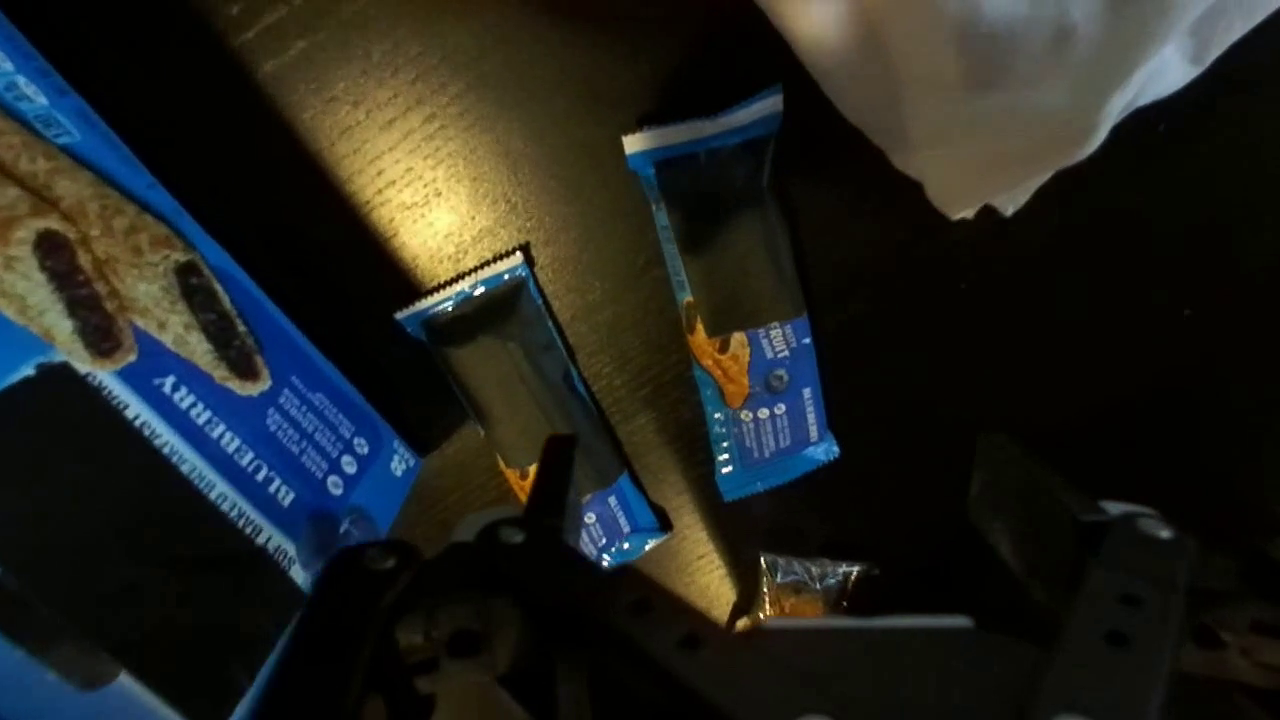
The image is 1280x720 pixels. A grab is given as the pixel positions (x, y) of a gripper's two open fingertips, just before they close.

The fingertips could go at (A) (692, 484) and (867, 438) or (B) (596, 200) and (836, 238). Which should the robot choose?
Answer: B

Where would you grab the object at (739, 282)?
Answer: [[653, 334], [834, 291]]

